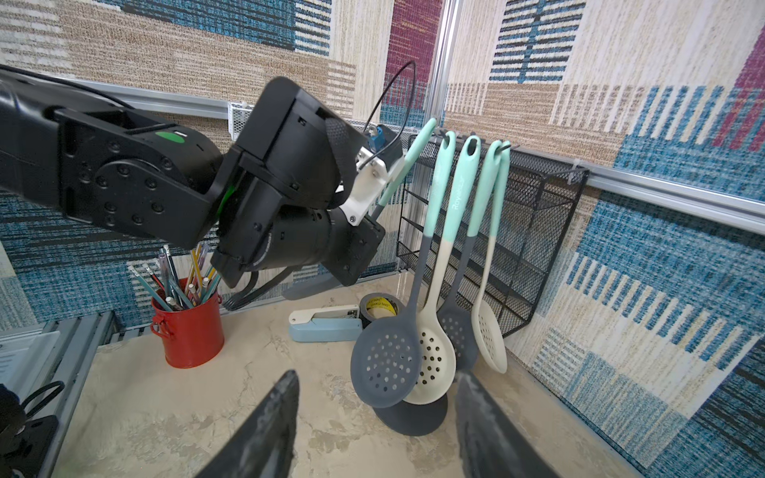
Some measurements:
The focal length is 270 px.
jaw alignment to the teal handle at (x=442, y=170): Right: 2.7 inches, up: 0.6 inches
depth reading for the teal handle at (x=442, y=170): 11.9 inches
